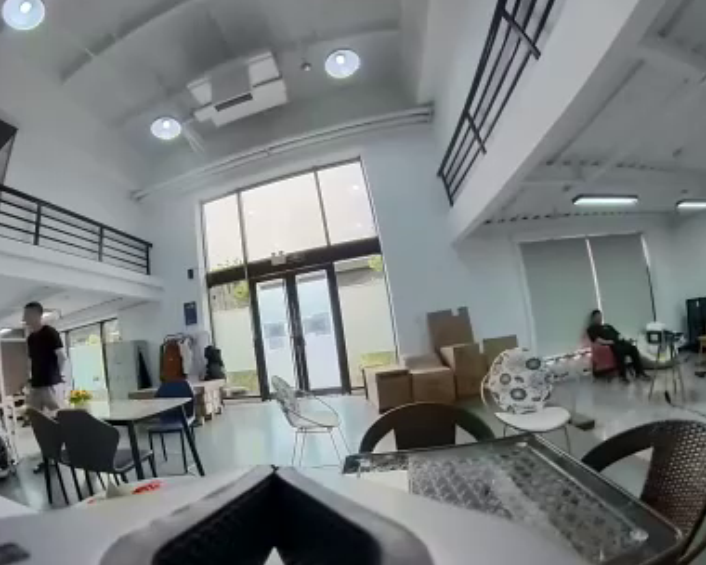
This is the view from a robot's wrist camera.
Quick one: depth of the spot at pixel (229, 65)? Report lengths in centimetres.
It's 312 centimeters away.

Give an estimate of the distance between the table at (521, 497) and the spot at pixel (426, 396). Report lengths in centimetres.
Around 279 centimeters.

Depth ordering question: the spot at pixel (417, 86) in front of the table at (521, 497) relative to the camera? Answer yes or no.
No.

